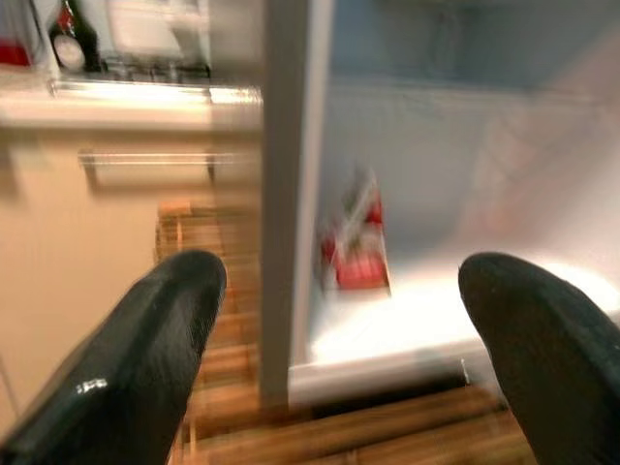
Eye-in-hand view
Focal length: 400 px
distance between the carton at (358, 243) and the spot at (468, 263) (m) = 0.287
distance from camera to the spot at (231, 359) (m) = 0.363
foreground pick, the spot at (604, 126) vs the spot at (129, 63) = spot at (604, 126)
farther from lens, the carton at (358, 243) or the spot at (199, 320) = carton at (358, 243)
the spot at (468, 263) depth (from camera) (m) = 0.099
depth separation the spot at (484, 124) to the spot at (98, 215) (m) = 0.187
